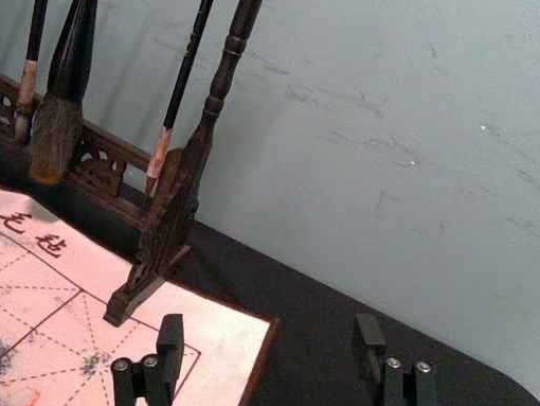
Query: How far is the spot at [235, 198] from me, looking through this camera (cm)? Leave out the unit.
Result: 43.1
Query: How far is the spot at [434, 47] from me, looking through this camera (cm)? Leave out the unit.
Result: 34.4
Query: How far is the spot at [55, 258] from me, looking through this camera (cm)? Leave out the unit.
Result: 31.5
Query: How far is the spot at [71, 296] from me, looking through this camera (cm)? Leave out the unit.
Result: 29.4
Query: How far is the spot at [99, 316] from me, looking through this camera (cm)? Leave out the unit.
Result: 29.0
Query: How far is the spot at [157, 314] from me, looking through this camera (cm)? Leave out the unit.
Result: 31.1
Query: How far does the spot at [2, 38] lie from the point of view of this shot (cm)? Leave out the unit.
Result: 44.1
